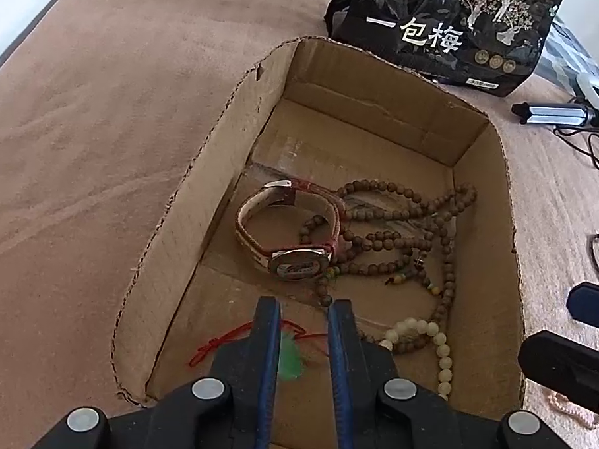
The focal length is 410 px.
How far should the jaws open to grab the wristwatch seen at 291,263?
(A) 0.029m (B) 0.014m (C) 0.059m (D) 0.007m
(C) 0.059m
Please report the distance between the lens and the cardboard box seen at 324,111.
(A) 0.080m (B) 0.628m (C) 0.159m (D) 0.316m
(D) 0.316m
Figure out whether the wristwatch seen at 291,263 or the black snack bag seen at 423,1 is nearer the camera.
(A) the wristwatch (B) the black snack bag
(A) the wristwatch
